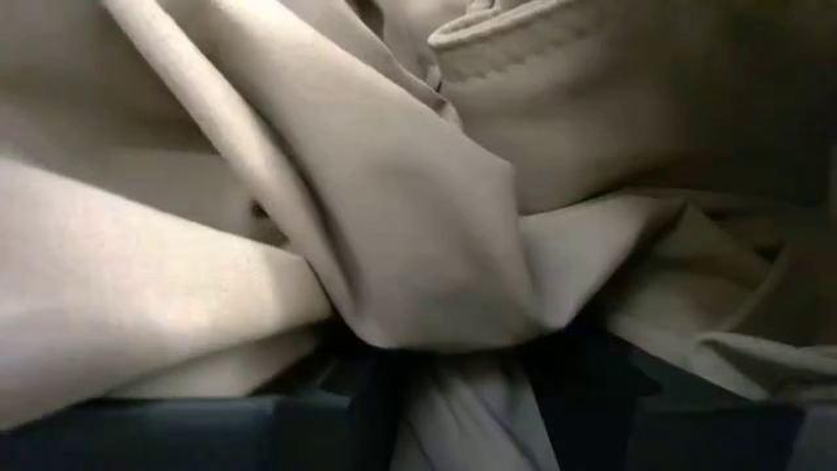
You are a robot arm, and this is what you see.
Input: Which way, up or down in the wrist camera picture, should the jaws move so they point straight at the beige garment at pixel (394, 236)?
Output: Needs to go up.
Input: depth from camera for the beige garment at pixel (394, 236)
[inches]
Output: Estimated at 3.0 inches.
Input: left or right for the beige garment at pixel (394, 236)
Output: Left.
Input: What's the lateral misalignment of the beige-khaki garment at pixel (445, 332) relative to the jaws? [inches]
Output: Just about 0.2 inches to the left.
